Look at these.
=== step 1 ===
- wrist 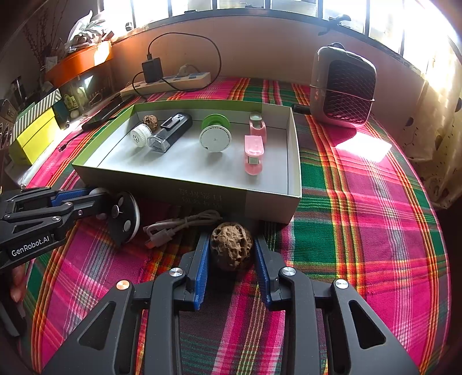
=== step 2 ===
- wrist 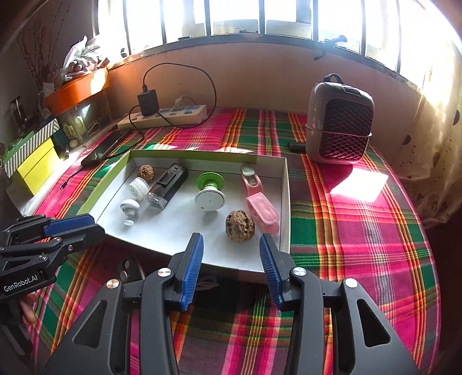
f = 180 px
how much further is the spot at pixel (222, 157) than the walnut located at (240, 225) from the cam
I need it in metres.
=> 0.072
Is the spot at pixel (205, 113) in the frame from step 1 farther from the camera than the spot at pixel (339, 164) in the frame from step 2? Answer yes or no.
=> No
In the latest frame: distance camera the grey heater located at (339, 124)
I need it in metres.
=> 0.205
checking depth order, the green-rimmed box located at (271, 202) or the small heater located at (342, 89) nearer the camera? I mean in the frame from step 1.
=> green-rimmed box
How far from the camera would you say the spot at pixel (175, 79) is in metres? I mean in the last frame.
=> 0.427
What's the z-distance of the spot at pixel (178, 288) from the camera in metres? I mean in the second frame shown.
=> 0.070
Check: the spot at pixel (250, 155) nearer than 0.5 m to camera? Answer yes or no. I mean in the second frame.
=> Yes
